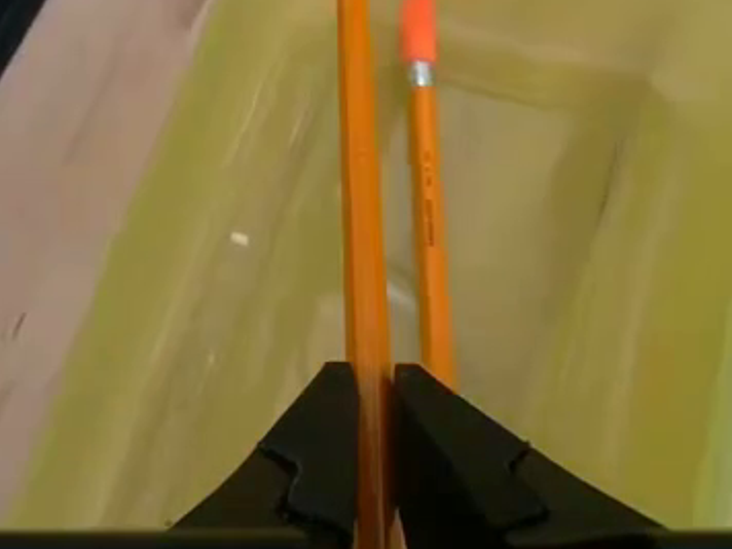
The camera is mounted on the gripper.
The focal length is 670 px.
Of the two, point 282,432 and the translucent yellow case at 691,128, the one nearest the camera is point 282,432.
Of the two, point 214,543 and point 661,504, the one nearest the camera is point 214,543.
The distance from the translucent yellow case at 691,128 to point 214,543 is 0.196 meters.
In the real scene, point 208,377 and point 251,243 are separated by 0.040 meters, point to point.
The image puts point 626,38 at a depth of 0.203 meters.
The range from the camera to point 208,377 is 0.182 meters.
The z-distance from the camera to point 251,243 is 0.189 meters.
